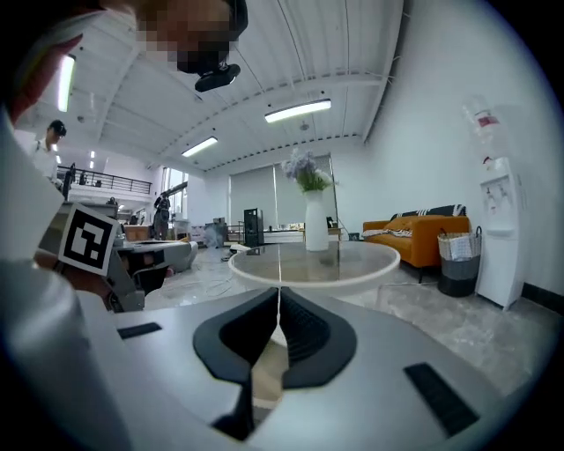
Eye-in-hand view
[request] Distance of the surface at (300, 230) from the lens, in cm? Say it as you would aloud.
[reply] three hundred fifty-nine centimetres
[request] Would you say the surface at (388, 151) sits under 90 centimetres away from the camera?
[reply] no
[request] What's the distance from my viewpoint to the surface at (322, 162), in cm? Say it as you would aloud.
[reply] three hundred forty-two centimetres
[request] How far from the camera would you say the surface at (205, 161) is, in cm? Say it as you would aloud.
[reply] three hundred seventy-six centimetres
[request] Which is nearer in depth, the surface at (220, 269) or the surface at (268, 233)?
[reply] the surface at (220, 269)
[request] the surface at (280, 198) further than 160 centimetres from cam
[reply] yes
